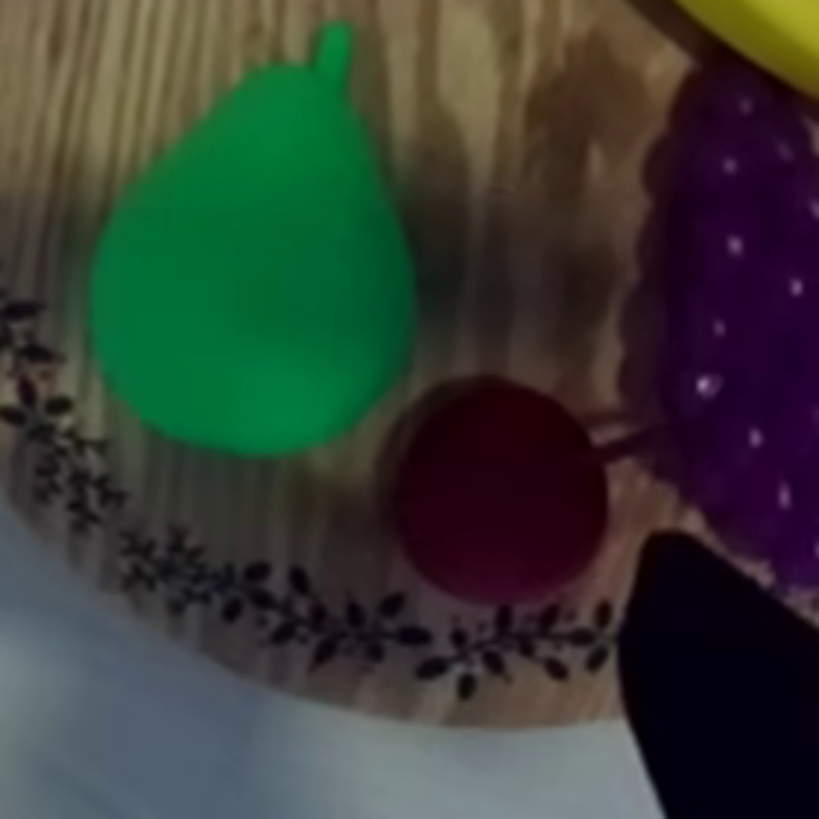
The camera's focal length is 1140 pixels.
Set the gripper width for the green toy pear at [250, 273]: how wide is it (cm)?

6.4 centimeters.

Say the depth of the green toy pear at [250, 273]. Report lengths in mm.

224 millimeters.

